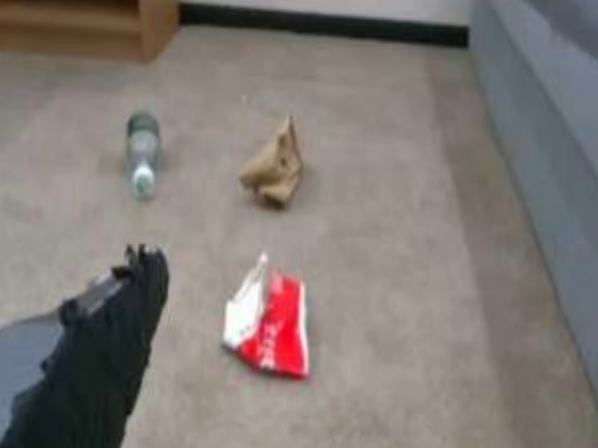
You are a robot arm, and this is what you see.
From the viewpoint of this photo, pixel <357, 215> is 108 cm away.
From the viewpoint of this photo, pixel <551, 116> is 94 cm away.
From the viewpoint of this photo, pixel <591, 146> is 74 cm away.
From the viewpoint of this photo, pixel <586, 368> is 76 cm away.
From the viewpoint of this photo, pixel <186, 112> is 142 cm away.
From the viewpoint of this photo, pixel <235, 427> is 70 cm away.
